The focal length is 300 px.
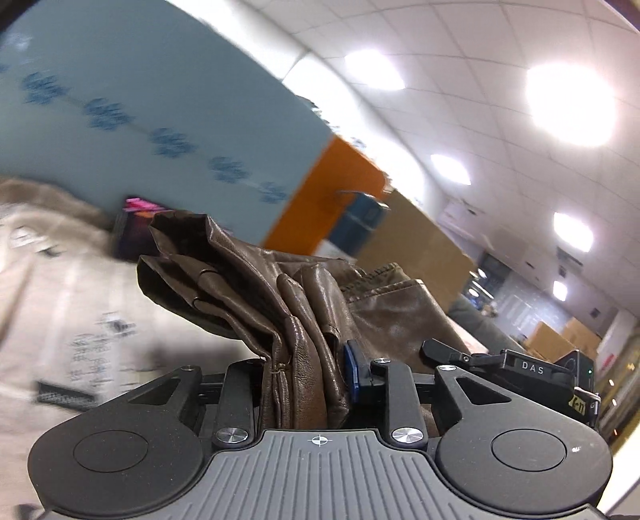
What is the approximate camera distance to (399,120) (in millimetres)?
3906

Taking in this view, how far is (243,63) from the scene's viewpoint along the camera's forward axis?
264 mm

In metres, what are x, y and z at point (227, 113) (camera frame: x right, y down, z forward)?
(-0.107, -0.181, 0.291)

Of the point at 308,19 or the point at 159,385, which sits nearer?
the point at 159,385

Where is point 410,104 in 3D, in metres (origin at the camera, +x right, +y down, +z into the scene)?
(1.135, -2.151, 3.223)

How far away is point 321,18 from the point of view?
225.9 cm

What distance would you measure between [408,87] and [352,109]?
119.8cm

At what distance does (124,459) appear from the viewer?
0.146ft

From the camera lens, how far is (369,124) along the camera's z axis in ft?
13.55

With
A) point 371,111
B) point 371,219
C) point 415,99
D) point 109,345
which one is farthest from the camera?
point 371,111

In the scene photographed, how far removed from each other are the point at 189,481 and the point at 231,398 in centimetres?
3.1

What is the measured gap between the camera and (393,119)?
13.111 feet

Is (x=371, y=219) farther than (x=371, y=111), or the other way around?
(x=371, y=111)

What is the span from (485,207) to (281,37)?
429.5 cm

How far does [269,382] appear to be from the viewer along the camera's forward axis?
8.8 centimetres

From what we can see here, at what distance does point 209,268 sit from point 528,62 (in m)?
2.38

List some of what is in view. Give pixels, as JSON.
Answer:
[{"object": "printed bed sheet", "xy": [60, 320]}, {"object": "brown leather garment", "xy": [280, 297]}]

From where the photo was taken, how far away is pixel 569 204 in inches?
95.81
